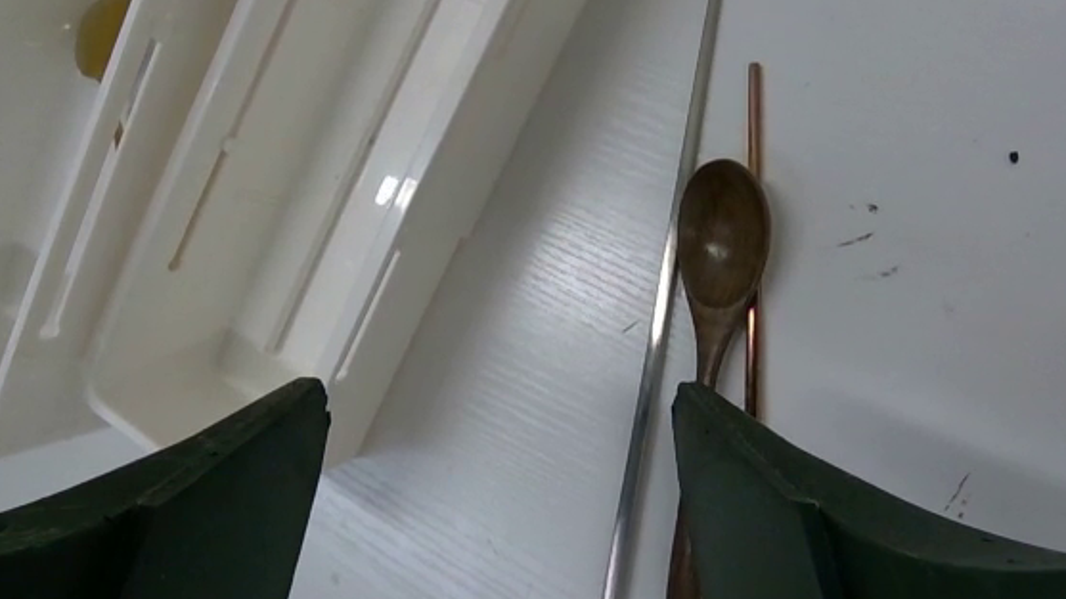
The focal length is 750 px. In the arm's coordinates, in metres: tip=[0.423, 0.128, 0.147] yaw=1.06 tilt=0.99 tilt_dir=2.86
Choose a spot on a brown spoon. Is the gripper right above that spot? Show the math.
Brown spoon: pixel (724, 209)
Going straight down, the gripper lands at: (630, 382)
Offset right in the image ~ 0.036 m
Offset up in the image ~ 0.056 m
Image right, in the arm's axes = (cos(yaw), sin(yaw)) = (cos(1.06), sin(1.06)) = (0.489, 0.872)
Image up, in the arm's axes = (-sin(yaw), cos(yaw)) = (-0.872, 0.489)
Move = offset right * image right + offset up * image up = 0.036 * (0.489, 0.872) + 0.056 * (-0.872, 0.489) = (-0.031, 0.059) m
Goal = tip + move = (0.423, 0.128) + (-0.031, 0.059) = (0.392, 0.187) m
Distance to move = sqrt((-0.031)**2 + 0.059**2) = 0.067 m
Lined up (within 0.02 m)? 0.067 >= 0.02, so no
